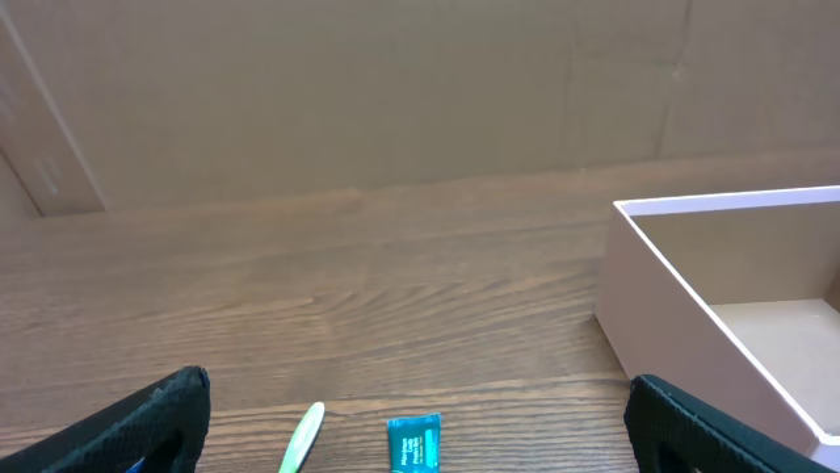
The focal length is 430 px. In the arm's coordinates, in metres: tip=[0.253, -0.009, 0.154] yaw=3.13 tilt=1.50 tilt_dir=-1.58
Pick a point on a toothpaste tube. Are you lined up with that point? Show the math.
Toothpaste tube: at (412, 431)
Going straight down, the gripper lands: below the picture
Gap right in the picture ≈ -0.015 m
Gap up in the picture ≈ 0.101 m
Picture right, in the arm's axes = (cos(yaw), sin(yaw)) = (cos(3.13), sin(3.13)) = (-1.000, 0.012)
Picture up, in the arm's axes = (-sin(yaw), cos(yaw)) = (-0.012, -1.000)
Move = gap right × picture right + gap up × picture up = -0.015 × (-1.000, 0.012) + 0.101 × (-0.012, -1.000) = (0.014, -0.101) m
New position = tip + move = (0.253, -0.009) + (0.014, -0.101) = (0.267, -0.110) m
Distance to move = √(0.014² + (-0.101)²) = 0.102 m
Lined up (within 0.02 m)? 0.102 ≥ 0.02, so no
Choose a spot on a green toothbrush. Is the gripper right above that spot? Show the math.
Green toothbrush: at (307, 428)
Going straight down, the gripper lands: below the picture
Gap right in the picture ≈ -0.082 m
Gap up in the picture ≈ 0.107 m
Picture right, in the arm's axes = (cos(yaw), sin(yaw)) = (cos(3.13), sin(3.13)) = (-1.000, 0.012)
Picture up, in the arm's axes = (-sin(yaw), cos(yaw)) = (-0.012, -1.000)
Move = gap right × picture right + gap up × picture up = -0.082 × (-1.000, 0.012) + 0.107 × (-0.012, -1.000) = (0.081, -0.108) m
New position = tip + move = (0.253, -0.009) + (0.081, -0.108) = (0.334, -0.117) m
Distance to move = √(0.081² + (-0.108)²) = 0.135 m
Lined up (within 0.02 m)? 0.135 ≥ 0.02, so no
